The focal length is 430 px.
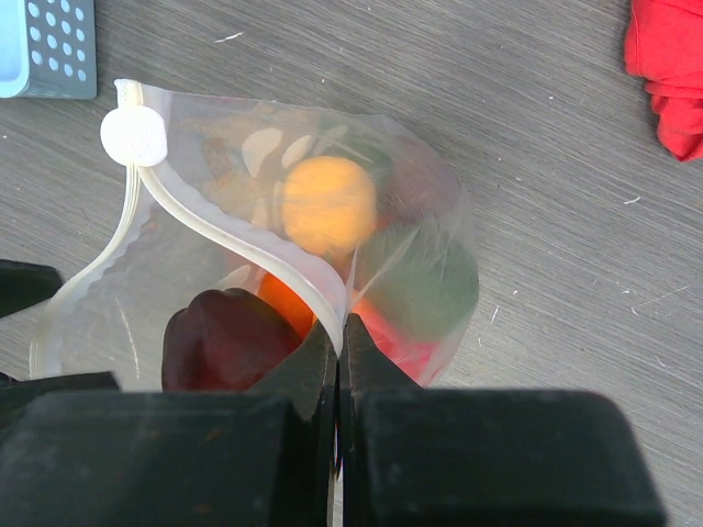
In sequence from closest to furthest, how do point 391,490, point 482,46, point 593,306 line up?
point 391,490 < point 482,46 < point 593,306

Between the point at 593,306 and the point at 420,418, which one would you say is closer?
the point at 420,418

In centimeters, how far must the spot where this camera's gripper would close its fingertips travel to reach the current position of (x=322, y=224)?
15.2

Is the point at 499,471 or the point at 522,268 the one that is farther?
the point at 522,268

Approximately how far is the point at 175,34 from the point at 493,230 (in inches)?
11.92

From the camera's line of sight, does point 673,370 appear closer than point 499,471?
No

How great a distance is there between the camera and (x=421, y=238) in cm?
33.4

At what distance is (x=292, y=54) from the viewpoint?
0.340 m

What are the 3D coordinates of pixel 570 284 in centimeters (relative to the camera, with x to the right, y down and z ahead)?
(18.3, 1.3, 34.9)

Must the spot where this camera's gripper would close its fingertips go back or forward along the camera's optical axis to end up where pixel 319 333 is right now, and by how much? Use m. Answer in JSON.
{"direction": "back", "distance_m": 0.031}

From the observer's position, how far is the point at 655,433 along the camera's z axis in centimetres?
36.4

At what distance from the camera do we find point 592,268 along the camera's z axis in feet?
1.133

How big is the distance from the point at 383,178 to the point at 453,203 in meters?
0.060

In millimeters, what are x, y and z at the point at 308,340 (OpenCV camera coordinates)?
(-10, 19, 113)

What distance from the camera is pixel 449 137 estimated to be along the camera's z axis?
339 millimetres

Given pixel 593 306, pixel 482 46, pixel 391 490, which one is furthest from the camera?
pixel 593 306

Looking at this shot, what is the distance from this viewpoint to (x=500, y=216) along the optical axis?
0.346 metres

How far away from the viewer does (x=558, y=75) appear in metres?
0.323

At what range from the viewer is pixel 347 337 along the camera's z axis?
11.6cm

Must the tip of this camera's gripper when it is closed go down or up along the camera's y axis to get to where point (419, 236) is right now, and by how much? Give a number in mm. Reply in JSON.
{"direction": "up", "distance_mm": 43}

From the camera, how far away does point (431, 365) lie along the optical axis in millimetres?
352

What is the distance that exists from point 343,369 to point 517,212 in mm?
293

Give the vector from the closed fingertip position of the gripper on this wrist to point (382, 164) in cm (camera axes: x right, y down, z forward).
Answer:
(3.1, -9.9, 18.8)

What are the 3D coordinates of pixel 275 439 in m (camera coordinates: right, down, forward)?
(-0.006, 0.015, 0.037)

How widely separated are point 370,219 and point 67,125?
0.278 m

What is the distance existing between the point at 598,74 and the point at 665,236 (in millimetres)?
136

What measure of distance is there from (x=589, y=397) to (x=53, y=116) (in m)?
0.454
